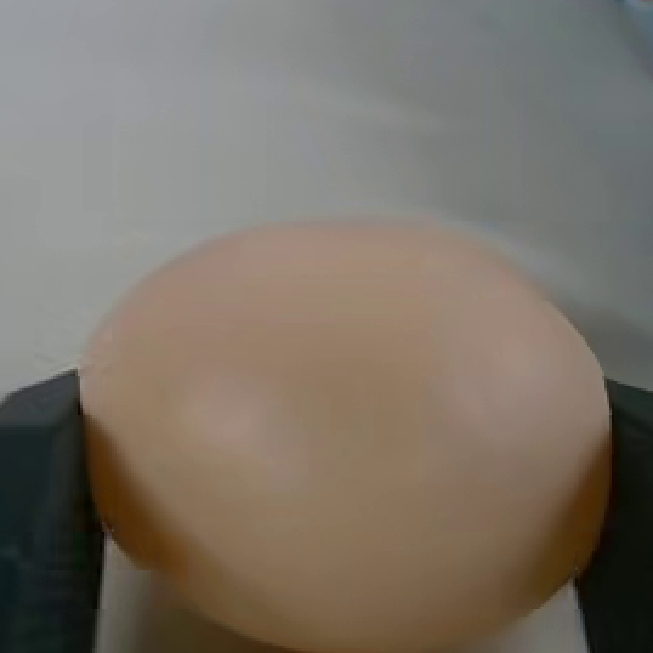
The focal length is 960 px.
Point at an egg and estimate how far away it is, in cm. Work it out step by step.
Location: (348, 435)
Opposite edges: (88, 439), (610, 439)
Span in the image = 610 - 88 = 522 px
Actual span ≈ 4.6 cm
Distance from the camera = focal length * actual span / span in the image = 960 * 4.6 / 522 = 8.5 cm
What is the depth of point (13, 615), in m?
0.064
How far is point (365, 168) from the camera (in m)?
0.159
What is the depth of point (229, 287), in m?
0.090
